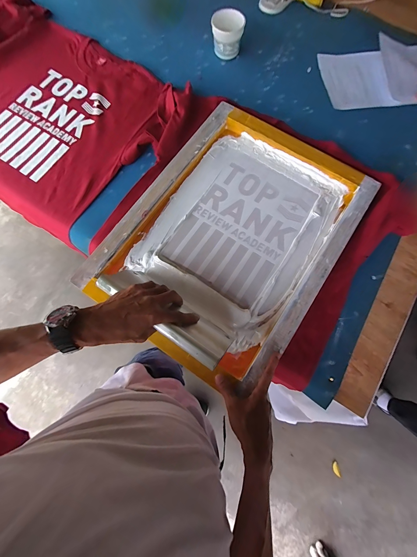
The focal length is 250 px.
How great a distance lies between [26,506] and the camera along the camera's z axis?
17.7 centimetres

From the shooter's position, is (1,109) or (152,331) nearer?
(152,331)

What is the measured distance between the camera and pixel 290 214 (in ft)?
2.022

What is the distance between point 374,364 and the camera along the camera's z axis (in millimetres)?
530

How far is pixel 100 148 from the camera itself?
67.3 cm

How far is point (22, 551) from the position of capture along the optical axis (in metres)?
0.156

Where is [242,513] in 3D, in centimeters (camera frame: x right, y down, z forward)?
(5.0, 35.2, 37.4)

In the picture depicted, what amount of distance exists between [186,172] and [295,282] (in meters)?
0.383

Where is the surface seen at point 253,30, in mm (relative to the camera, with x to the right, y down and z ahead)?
(145, -792, 799)

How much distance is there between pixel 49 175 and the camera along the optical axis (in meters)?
0.655

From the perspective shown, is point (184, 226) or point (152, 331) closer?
point (152, 331)

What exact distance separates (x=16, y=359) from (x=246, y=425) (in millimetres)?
358

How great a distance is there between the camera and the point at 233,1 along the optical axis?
79.9cm

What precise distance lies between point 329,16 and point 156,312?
108.0 centimetres

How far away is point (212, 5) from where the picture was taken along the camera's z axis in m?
0.773

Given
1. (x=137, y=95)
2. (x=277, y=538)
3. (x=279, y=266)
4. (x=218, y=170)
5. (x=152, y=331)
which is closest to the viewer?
(x=152, y=331)

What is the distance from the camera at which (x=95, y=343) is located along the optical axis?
1.201 feet

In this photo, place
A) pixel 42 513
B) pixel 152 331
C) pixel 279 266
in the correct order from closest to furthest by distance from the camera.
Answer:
pixel 42 513, pixel 152 331, pixel 279 266

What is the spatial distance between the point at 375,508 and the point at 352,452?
0.266 meters

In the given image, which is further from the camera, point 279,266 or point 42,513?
point 279,266

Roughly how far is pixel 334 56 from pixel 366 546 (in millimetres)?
2058

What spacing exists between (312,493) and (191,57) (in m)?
1.916

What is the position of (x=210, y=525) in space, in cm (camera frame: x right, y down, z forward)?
(0.2, 27.4, 27.7)
